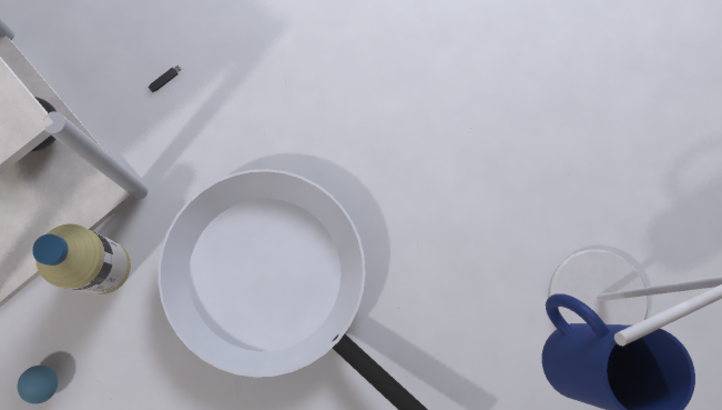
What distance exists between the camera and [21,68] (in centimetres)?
78.6

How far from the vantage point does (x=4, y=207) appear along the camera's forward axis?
74.9 centimetres

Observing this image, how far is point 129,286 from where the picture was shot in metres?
0.752

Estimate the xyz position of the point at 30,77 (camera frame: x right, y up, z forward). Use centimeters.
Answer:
(-42.6, 16.4, 78.4)

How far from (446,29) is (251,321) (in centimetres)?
45.8

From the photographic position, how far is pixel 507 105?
0.830m

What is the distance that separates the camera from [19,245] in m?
0.740

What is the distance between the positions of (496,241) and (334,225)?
0.203 metres

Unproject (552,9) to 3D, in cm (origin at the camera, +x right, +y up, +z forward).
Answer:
(25.8, 26.3, 86.2)

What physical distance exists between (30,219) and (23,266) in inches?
2.25

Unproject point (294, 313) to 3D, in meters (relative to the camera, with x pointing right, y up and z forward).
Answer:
(-0.080, -0.131, 0.754)

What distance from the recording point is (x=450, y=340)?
76.4cm

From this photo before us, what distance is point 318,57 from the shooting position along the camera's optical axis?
82.8cm

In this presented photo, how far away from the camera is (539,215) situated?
802 mm

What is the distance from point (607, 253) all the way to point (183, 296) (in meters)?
0.514

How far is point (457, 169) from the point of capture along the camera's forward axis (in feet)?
2.651
